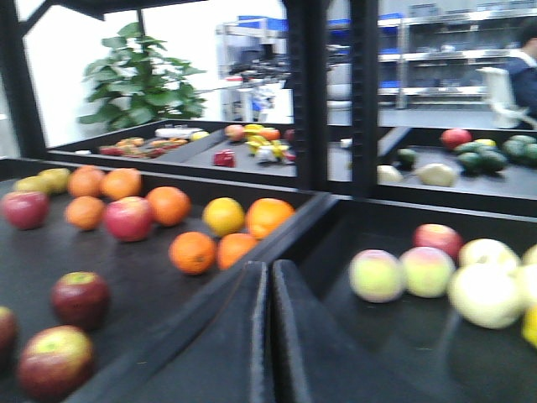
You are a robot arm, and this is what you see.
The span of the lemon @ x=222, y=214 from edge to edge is 8.6 cm.
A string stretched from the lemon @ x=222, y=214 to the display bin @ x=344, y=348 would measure 77.7 cm.
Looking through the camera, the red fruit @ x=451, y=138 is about 142.0 cm away.
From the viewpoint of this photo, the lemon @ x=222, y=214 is 84.5 cm away.
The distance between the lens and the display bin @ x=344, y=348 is 7.5 cm.
